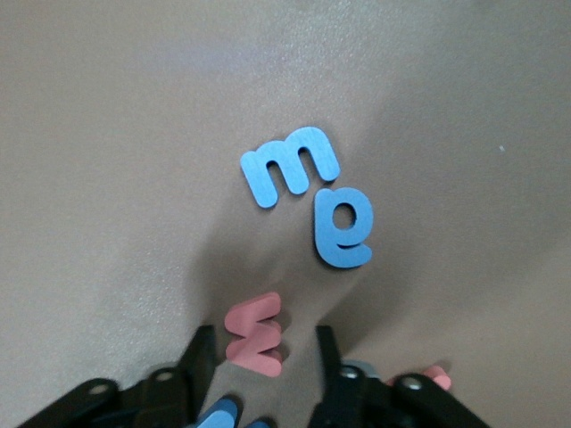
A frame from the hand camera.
Question: How much length does the red zigzag letter have?
(A) 2.1 in (B) 1.3 in
Answer: B

